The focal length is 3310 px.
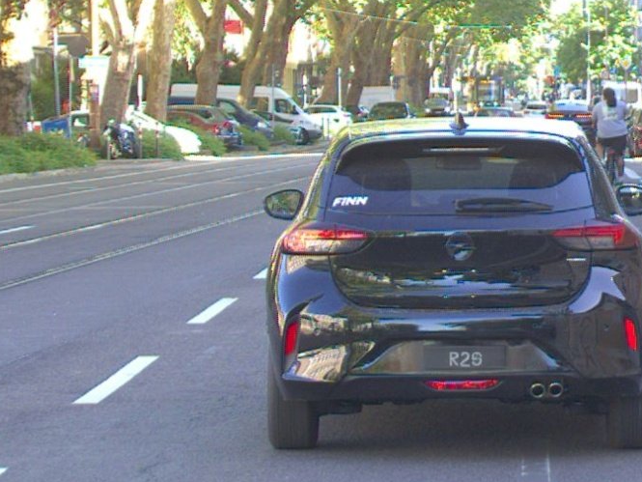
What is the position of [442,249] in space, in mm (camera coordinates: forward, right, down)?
(13583, 498, 38)

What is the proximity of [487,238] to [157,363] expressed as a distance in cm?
609

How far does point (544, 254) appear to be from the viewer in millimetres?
13611

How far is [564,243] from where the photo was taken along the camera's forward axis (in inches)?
543

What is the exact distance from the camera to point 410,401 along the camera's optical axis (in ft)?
44.6

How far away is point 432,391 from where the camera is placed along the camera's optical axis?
1354 cm

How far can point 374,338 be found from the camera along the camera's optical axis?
44.3ft

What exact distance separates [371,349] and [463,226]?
630 millimetres

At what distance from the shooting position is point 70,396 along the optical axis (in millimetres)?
17604

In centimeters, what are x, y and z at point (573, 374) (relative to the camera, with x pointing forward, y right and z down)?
(1340, 102, 54)

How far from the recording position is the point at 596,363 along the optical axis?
1346 centimetres

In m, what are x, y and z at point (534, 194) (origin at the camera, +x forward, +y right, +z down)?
(13.83, 0.89, -0.19)

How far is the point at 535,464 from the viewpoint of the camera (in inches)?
557

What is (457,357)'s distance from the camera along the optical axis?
13484 mm
